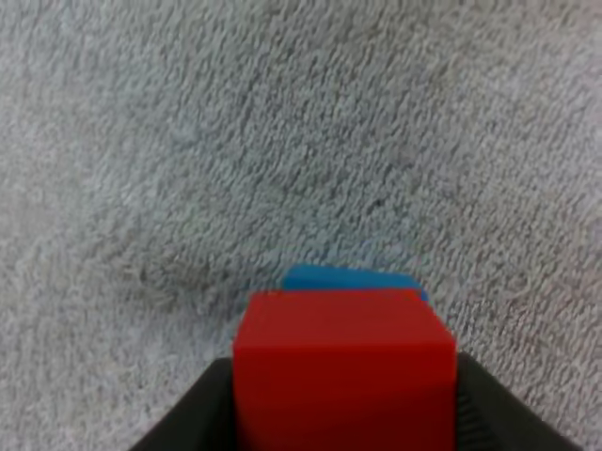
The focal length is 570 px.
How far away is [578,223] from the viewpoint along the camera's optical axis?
192mm

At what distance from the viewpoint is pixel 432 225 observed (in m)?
0.194

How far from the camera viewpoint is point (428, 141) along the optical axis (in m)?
0.193

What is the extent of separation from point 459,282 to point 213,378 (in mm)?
116

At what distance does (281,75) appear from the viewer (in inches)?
7.63

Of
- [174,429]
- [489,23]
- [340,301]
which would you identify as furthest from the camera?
[489,23]

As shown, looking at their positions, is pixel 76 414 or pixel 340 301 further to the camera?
pixel 76 414

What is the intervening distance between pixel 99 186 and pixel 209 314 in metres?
0.058

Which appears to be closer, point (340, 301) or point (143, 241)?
point (340, 301)

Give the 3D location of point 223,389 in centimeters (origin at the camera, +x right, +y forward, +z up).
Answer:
(-1.4, 9.6, -2.6)

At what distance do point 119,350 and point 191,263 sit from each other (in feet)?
0.131

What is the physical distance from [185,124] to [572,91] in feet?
0.423

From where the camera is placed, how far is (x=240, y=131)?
0.195 metres

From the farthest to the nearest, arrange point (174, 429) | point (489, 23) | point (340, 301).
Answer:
point (489, 23) → point (340, 301) → point (174, 429)

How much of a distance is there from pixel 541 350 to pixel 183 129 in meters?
0.143

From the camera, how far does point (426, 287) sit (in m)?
0.195

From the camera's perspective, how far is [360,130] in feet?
0.635

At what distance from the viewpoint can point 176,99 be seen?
0.196m

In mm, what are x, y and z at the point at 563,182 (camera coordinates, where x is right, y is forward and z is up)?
(85, 191, 17)

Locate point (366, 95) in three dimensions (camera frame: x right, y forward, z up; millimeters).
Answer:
(20, 193, 47)

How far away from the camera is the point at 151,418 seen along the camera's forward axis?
201mm

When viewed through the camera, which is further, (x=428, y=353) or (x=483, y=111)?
(x=483, y=111)

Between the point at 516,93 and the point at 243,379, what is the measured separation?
0.142 meters
